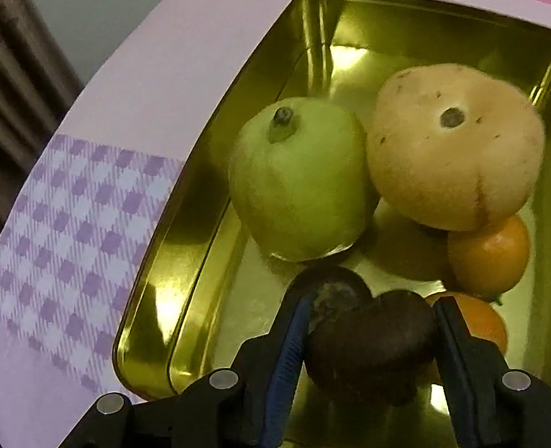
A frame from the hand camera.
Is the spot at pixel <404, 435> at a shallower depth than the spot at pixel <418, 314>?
nope
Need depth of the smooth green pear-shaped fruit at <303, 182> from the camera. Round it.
5 in
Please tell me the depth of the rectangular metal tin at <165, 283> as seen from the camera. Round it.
6 in
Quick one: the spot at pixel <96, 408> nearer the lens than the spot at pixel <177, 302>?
yep
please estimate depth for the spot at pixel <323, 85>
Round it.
9 in
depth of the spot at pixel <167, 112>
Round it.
10 in
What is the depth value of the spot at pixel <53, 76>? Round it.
34 in
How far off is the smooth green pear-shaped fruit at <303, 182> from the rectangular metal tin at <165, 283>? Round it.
3 in
